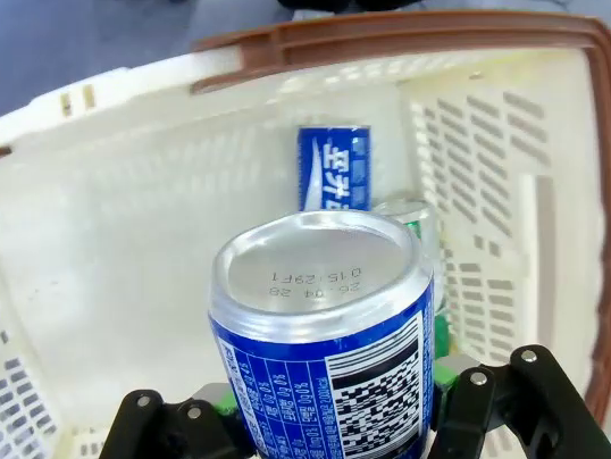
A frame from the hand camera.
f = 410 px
I want to know how far the spot at (61, 209) is from the camera. In cm, please. Answer: Around 28.1 cm
Camera distance of the spot at (325, 332)? In cm, please. Answer: Around 8.1 cm
Given 23 cm, is the spot at (321, 69) nearer the camera than that? Answer: Yep
Which would the camera see as farther away: the spot at (543, 92) or the spot at (462, 201)? Answer: The spot at (462, 201)
Need depth of the spot at (16, 178) from the camera. In cm, please. Answer: Around 26.8 cm
What's the z-distance of the spot at (5, 293) from the camera? In cm, please. Answer: Around 28.0 cm
